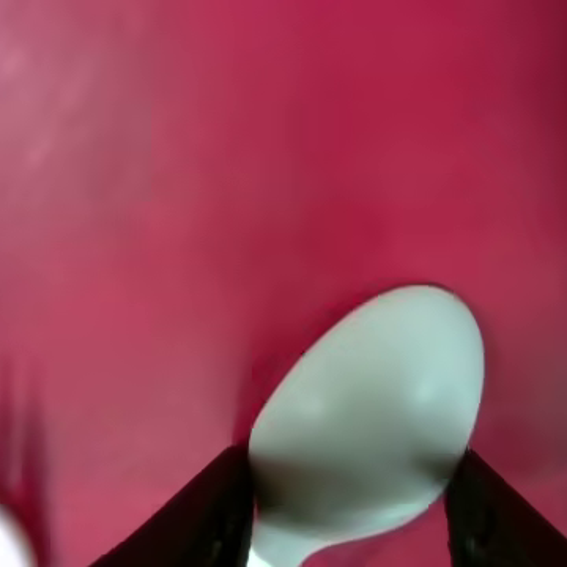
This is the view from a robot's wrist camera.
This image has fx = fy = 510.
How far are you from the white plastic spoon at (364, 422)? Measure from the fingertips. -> about 1.5 cm
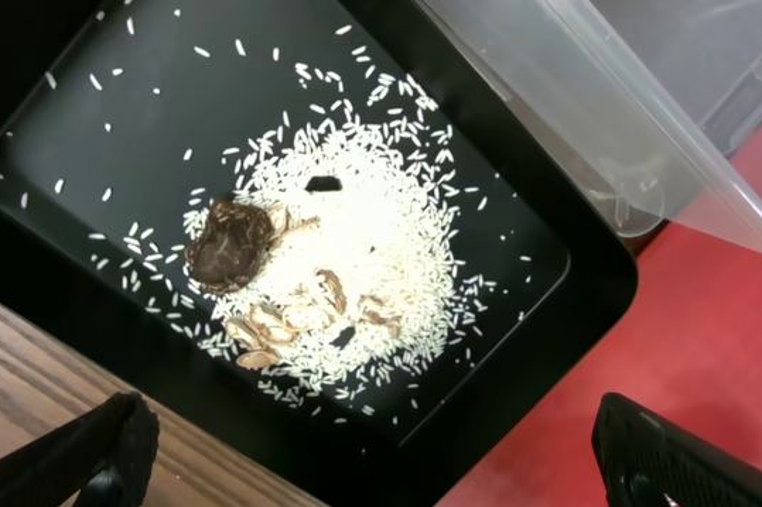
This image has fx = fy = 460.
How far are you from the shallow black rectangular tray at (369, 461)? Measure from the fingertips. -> about 18.5 cm
